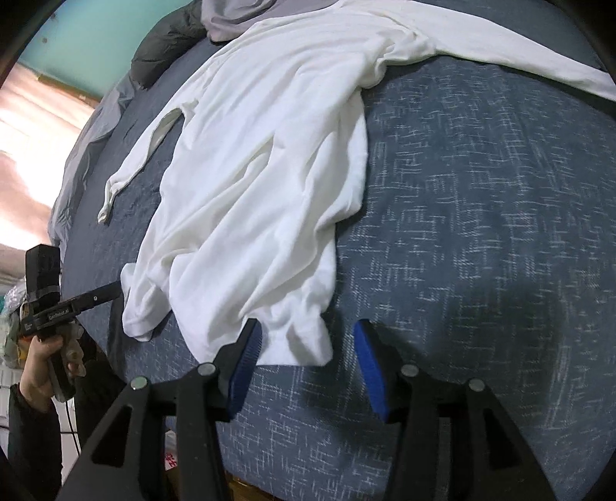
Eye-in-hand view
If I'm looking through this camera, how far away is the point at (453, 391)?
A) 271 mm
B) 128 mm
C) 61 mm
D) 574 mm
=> C)
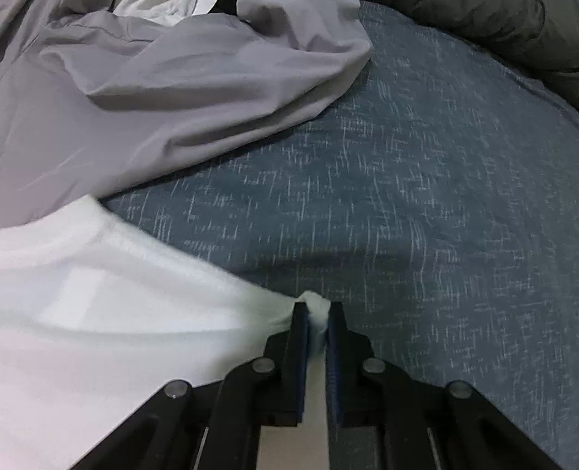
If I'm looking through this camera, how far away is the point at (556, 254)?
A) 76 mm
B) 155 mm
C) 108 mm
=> B)
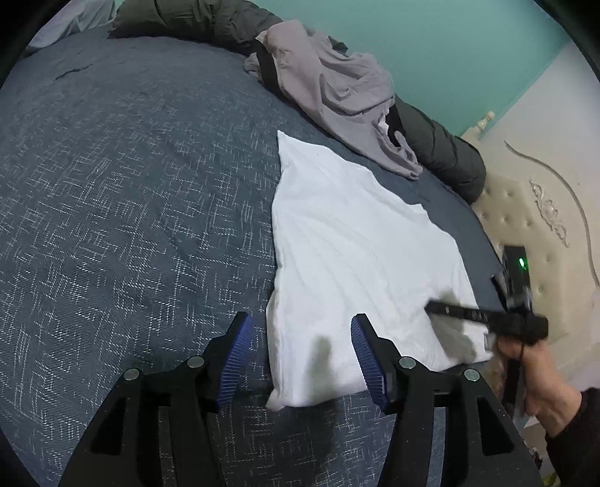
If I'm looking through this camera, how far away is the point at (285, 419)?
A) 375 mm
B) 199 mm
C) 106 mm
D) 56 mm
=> C)
